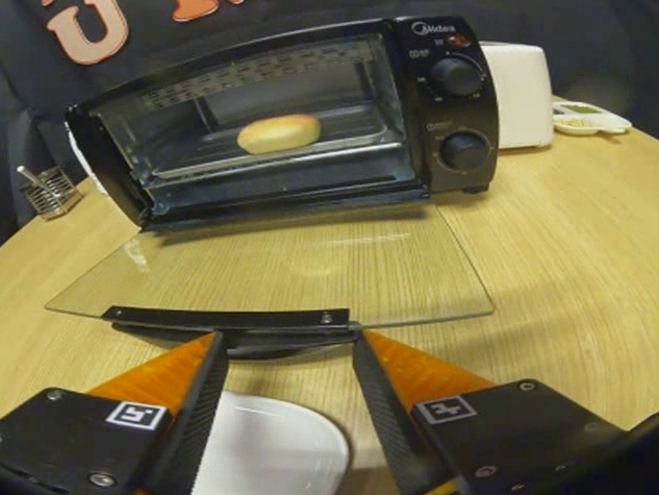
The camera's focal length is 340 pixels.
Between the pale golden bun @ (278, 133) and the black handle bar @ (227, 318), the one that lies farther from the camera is the pale golden bun.
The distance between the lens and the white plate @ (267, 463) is fourteen centimetres.
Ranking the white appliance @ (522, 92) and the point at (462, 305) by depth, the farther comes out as the white appliance @ (522, 92).
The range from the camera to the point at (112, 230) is forty-one centimetres.
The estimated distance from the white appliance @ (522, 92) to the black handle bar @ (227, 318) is forty centimetres.
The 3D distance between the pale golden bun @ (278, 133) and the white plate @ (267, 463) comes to twenty-eight centimetres.
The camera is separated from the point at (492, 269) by twenty-three centimetres.
